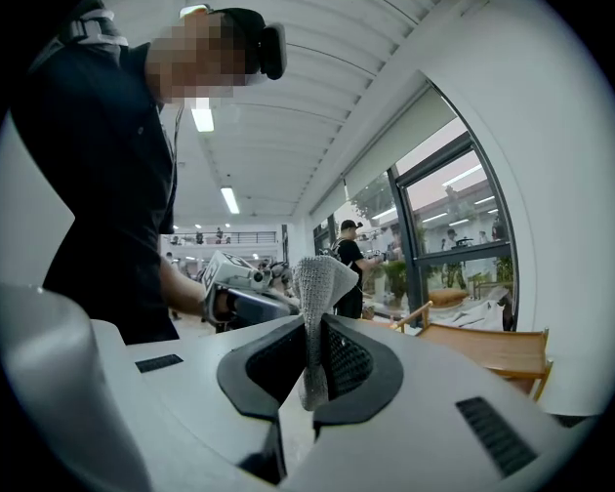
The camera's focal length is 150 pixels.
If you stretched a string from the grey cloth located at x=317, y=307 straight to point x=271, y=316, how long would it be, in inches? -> roughly 3.3 in
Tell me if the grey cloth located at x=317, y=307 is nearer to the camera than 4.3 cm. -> no
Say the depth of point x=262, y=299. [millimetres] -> Point x=262, y=299 sits about 167 mm away.
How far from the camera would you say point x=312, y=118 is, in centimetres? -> 147.2 cm or so.
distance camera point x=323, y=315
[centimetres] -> About 9.9 cm from the camera.
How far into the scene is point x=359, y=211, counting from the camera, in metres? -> Close to 2.074 m.
